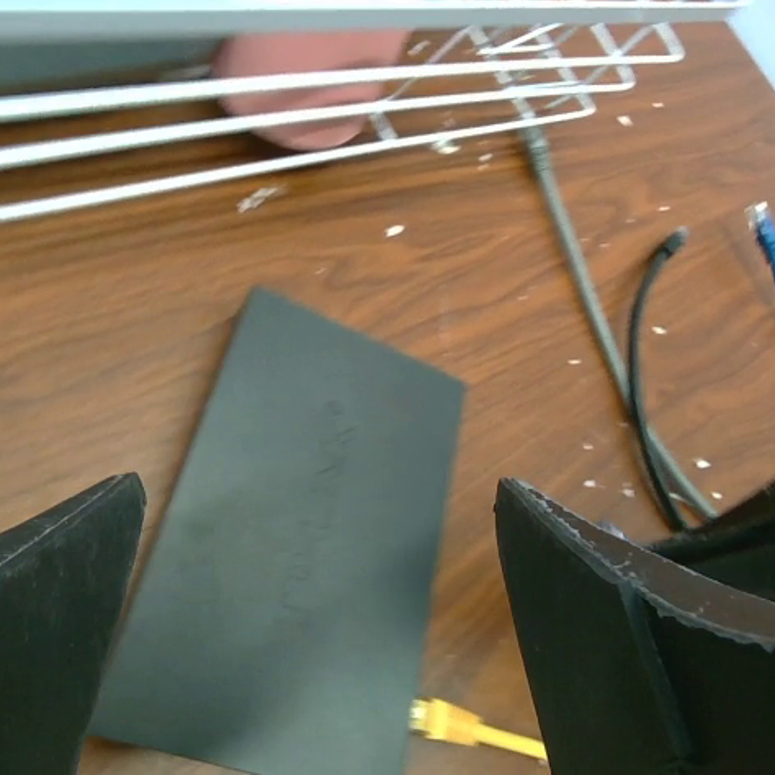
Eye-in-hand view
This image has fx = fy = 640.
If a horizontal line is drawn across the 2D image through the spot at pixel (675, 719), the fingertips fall above it.
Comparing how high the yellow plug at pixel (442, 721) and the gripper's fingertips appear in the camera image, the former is lower.
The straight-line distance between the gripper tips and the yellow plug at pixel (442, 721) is 126 mm.
